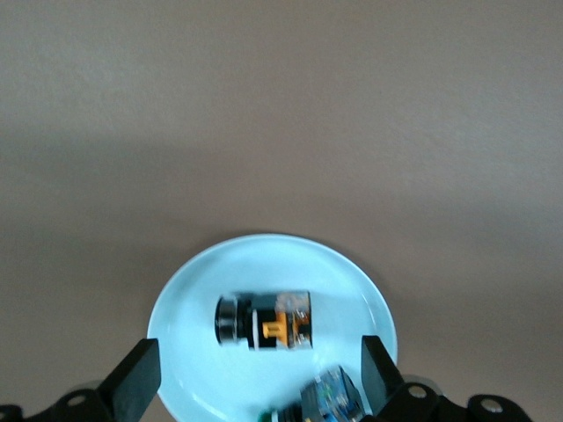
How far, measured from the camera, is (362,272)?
0.782 feet

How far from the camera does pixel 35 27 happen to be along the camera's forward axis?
225mm

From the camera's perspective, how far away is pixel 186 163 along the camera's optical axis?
0.242 meters

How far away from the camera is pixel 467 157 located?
0.239m

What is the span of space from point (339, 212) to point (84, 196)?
0.186 metres

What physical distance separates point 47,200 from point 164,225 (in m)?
0.088

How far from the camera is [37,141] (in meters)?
0.240

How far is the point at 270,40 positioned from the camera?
0.739ft

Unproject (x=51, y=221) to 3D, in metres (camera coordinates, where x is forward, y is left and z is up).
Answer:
(0.251, 0.173, -0.005)

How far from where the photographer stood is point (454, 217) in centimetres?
24.8

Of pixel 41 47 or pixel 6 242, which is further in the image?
pixel 6 242

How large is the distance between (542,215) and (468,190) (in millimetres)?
59

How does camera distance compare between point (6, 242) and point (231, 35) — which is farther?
point (6, 242)

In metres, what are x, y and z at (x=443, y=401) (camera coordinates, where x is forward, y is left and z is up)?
(0.104, -0.049, -0.058)

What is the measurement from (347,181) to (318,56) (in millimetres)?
87

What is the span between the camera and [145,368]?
13.4cm

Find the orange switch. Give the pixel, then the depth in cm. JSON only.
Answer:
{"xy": [265, 321], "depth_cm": 22.8}
